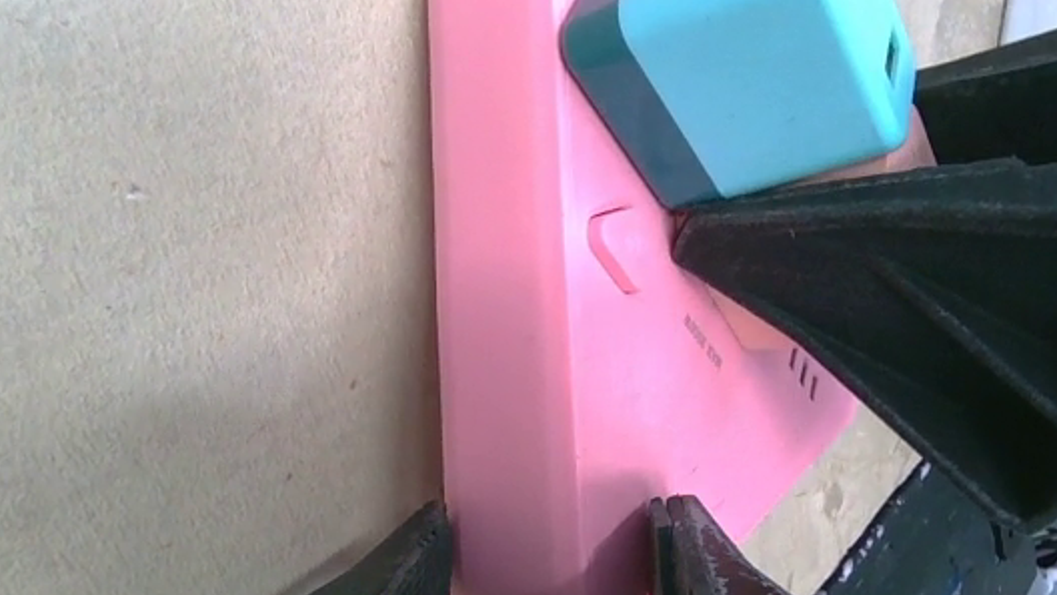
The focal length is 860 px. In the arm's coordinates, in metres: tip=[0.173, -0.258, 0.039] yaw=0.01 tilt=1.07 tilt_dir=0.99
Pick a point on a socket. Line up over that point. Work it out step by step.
Socket: pixel (519, 383)
Spot straight below the gripper: (563, 509)
Gap right in the image: about -0.011 m
Gap up in the image: about 0.022 m
Image right, in the arm's axes = (cos(yaw), sin(yaw)) = (cos(0.01), sin(0.01)) = (1.000, 0.010)
Image up, in the arm's axes = (-sin(yaw), cos(yaw)) = (-0.010, 1.000)
Move = gap right * image right + gap up * image up = -0.011 * (1.000, 0.010) + 0.022 * (-0.010, 1.000) = (-0.011, 0.022) m
Goal = tip + move = (0.173, -0.258) + (-0.011, 0.022) = (0.162, -0.236) m
Distance to move = sqrt((-0.011)^2 + 0.022^2) = 0.025 m
Lined up already (within 0.02 m)? 0.025 >= 0.02, so no
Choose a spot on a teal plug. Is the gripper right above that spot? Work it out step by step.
Teal plug: pixel (737, 43)
Spot straight below the gripper: (563, 509)
Gap right in the image: about 0.003 m
Gap up in the image: about 0.073 m
Image right, in the arm's axes = (cos(yaw), sin(yaw)) = (cos(0.01), sin(0.01)) = (1.000, 0.010)
Image up, in the arm's axes = (-sin(yaw), cos(yaw)) = (-0.010, 1.000)
Move = gap right * image right + gap up * image up = 0.003 * (1.000, 0.010) + 0.073 * (-0.010, 1.000) = (0.002, 0.073) m
Goal = tip + move = (0.173, -0.258) + (0.002, 0.073) = (0.175, -0.185) m
Distance to move = sqrt(0.002^2 + 0.073^2) = 0.073 m
Lined up (within 0.02 m)? 0.073 >= 0.02, so no
